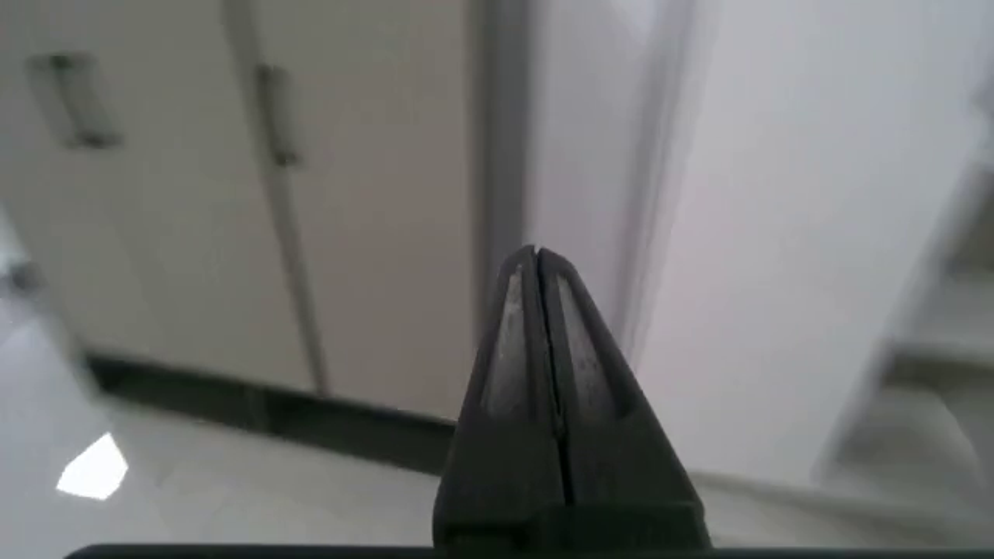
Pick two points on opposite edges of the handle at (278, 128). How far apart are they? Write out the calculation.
Real span ≈ 11.2 cm
Endpoints: (270, 66), (284, 167)
Span in pixels = sqrt((284 - 270)^2 + (167 - 66)^2) = 102 px
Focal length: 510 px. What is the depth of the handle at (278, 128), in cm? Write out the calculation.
Depth = focal length * real span / span in pixels = 510 * 11.2 / 102 = 56.0 cm
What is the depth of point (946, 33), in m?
0.399
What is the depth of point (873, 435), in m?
0.736
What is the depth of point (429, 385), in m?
0.748
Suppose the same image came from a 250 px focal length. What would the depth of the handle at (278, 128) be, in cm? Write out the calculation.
Depth = focal length * real span / span in pixels = 250 * 11.2 / 102 = 27.5 cm
